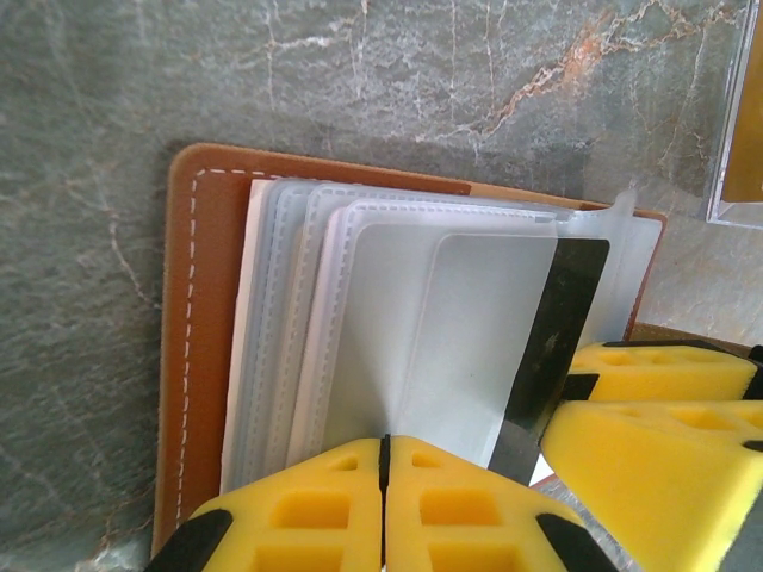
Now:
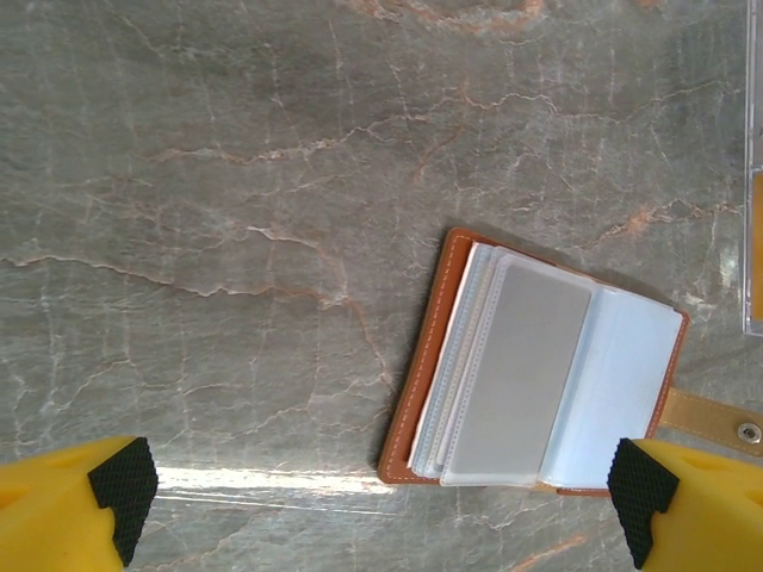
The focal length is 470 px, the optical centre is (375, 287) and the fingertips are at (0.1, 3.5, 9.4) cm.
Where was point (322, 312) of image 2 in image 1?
out of view
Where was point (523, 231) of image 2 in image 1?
[331, 107]
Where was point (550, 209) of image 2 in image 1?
[391, 38]
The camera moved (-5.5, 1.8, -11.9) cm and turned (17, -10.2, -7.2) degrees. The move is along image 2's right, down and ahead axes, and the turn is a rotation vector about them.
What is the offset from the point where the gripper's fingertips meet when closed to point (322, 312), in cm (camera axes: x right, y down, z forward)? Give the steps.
In image 1: out of view, so can't triangulate
Depth by eye ~ 16.7 cm
Right of the camera = (x - centre x) * depth / focal length = (322 - 375) * 16.7 / 470 = -1.9 cm
Down from the camera = (y - centre y) * depth / focal length = (312 - 287) * 16.7 / 470 = 0.9 cm
Offset = (right, down, depth) - fingertips = (-1.9, 0.9, 16.7) - (0.1, 3.5, 9.4) = (-2.0, -2.6, 7.3) cm
Between the fingers? no
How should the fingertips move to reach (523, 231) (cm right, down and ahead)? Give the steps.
In image 1: (331, 107)
Lens distortion: small
With the camera's turn undone = (331, 107) rotated by (-17, 10.2, 7.2) degrees = (428, 256)
Shift in x = 428 - 523 = -95 px
Pixels from centre = 428 - 375 = 53 px
Depth = (focal length * move right - pixels from centre * move ahead) / shift = (470 * (-5.5) - 53 * (-11.9)) / (-95) = (-2585 - (-630.7)) / (-95) = -1954.3 / (-95) = 20.6 cm
Right of the camera = (x - centre x) * depth / focal length = (523 - 375) * 20.6 / 470 = 6.5 cm
Down from the camera = (y - centre y) * depth / focal length = (231 - 287) * 20.6 / 470 = -2.5 cm
Offset = (right, down, depth) - fingertips = (6.5, -2.5, 20.6) - (0.1, 3.5, 9.4) = (6.4, -6.0, 11.2) cm
Between the fingers? no
